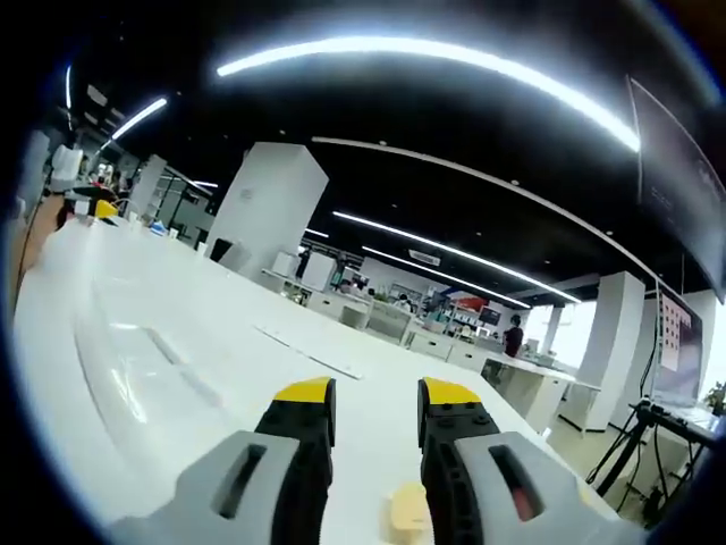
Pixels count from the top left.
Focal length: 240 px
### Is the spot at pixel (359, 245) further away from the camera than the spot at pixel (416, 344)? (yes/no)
Yes

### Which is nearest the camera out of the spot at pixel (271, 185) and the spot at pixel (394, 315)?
The spot at pixel (394, 315)

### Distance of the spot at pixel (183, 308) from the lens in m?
0.39 meters

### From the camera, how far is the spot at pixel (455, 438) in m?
0.06 meters

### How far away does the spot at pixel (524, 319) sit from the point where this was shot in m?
4.52 meters

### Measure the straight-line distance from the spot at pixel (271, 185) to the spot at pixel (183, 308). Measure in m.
3.27 meters

